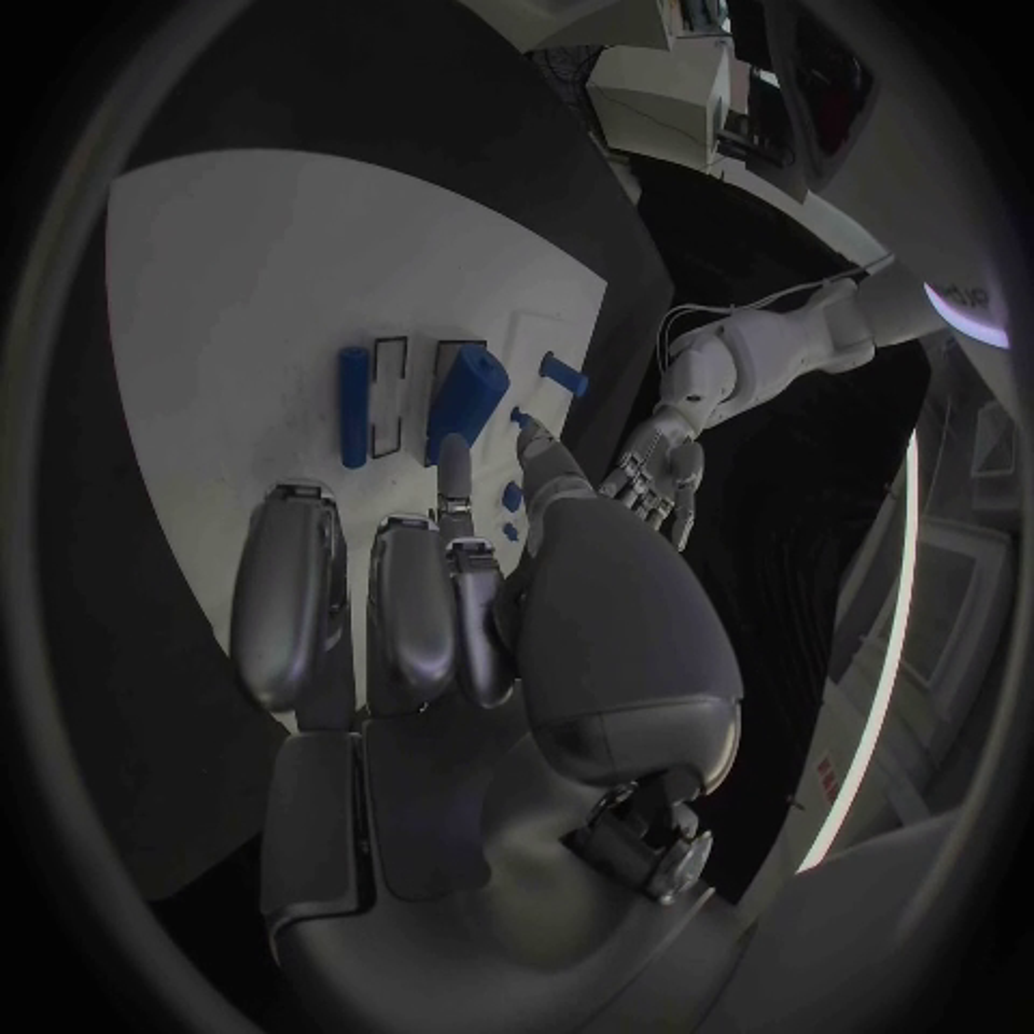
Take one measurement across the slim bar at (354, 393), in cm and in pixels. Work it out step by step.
True size ≈ 5.3 cm
Opposite edges: (354, 347), (354, 468)
Size in the image = 468 - 347 = 121 px
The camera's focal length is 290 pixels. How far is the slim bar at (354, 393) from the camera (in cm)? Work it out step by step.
Depth = focal length × true size / size in the image = 290 × 5.3 / 121 = 12.7 cm
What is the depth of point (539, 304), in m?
0.22
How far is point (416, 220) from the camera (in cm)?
11.5
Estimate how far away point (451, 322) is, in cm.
16.6
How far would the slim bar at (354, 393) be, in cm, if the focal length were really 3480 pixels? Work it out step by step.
Depth = focal length × true size / size in the image = 3480 × 5.3 / 121 = 152.4 cm
